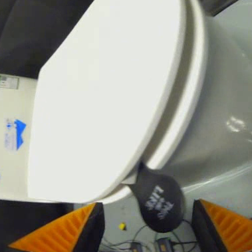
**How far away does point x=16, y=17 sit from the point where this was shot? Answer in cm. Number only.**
53.6

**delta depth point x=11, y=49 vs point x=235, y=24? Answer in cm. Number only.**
25.4

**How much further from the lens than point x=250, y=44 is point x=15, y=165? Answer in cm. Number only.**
7.9

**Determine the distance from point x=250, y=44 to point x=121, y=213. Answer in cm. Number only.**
62.0

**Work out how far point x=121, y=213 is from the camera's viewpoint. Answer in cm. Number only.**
61.5

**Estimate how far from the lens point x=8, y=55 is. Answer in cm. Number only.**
68.1

